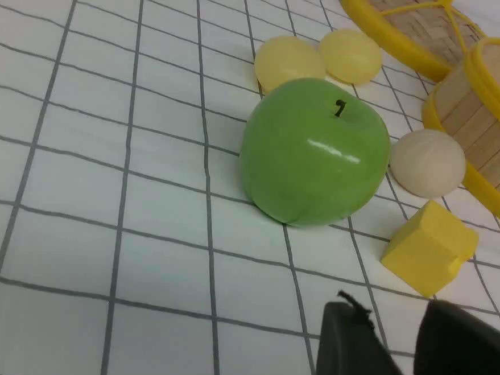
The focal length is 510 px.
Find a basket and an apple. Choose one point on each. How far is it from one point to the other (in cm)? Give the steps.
Basket: pixel (487, 106), depth ≈ 39.0 cm
Apple: pixel (315, 149), depth ≈ 24.9 cm
Offset across the image ≈ 17.1 cm
Depth offset = 39.0 − 24.9 = 14.1 cm
Distance = √(offset across the image² + depth offset²) = √(17.1² + 14.1²) = 22.2 cm
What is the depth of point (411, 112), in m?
0.458
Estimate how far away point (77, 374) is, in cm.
19.6
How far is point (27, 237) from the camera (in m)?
0.227
